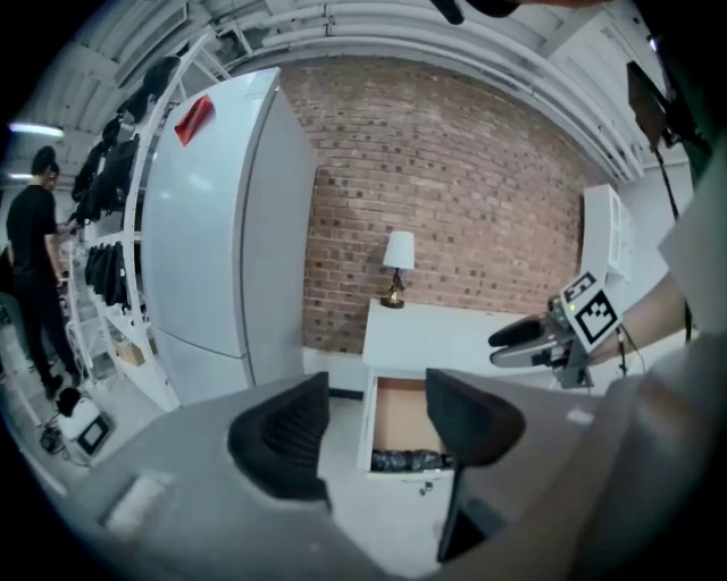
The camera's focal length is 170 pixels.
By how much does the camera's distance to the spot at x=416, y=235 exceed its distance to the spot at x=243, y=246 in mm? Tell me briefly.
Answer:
Measured from the camera, the spot at x=416, y=235 sits behind the spot at x=243, y=246 by 513 millimetres.
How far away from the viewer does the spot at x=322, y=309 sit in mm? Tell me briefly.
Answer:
Relative to the camera, the spot at x=322, y=309 sits at a depth of 980 millimetres.
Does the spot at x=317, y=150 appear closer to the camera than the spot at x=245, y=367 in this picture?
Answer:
no
